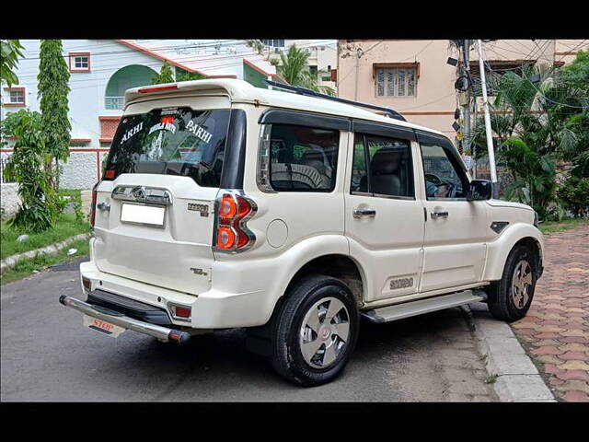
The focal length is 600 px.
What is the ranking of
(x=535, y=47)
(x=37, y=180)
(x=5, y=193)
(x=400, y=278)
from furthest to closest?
(x=535, y=47) → (x=400, y=278) → (x=37, y=180) → (x=5, y=193)

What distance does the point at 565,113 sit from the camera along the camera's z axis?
15.3m

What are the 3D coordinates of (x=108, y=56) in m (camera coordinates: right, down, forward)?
(-2.74, -2.42, 8.81)

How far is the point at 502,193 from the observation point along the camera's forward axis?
1619cm

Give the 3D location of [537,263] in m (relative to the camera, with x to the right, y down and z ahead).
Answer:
(2.52, 0.44, 6.20)

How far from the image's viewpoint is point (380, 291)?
14.7ft

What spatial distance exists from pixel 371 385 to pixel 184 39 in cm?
281

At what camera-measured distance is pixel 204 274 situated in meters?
3.54

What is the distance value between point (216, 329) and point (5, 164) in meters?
2.05

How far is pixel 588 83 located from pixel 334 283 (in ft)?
47.4

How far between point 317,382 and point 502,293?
8.33ft

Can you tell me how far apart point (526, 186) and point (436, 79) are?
8462 millimetres

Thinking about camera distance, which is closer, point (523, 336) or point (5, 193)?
point (5, 193)

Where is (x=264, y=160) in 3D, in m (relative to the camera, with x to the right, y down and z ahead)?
(-0.19, -0.38, 3.73)

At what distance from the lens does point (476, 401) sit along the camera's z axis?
4.07 metres

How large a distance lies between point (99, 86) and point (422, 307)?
10132 mm

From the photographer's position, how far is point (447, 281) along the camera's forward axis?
5.14 meters

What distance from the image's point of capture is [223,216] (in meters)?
3.50

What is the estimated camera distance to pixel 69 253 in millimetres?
3818

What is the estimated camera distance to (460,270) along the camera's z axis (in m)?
5.24

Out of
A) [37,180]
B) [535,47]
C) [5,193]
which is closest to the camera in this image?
[5,193]

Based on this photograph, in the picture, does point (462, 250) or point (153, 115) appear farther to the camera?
point (462, 250)

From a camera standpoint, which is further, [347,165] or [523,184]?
[523,184]
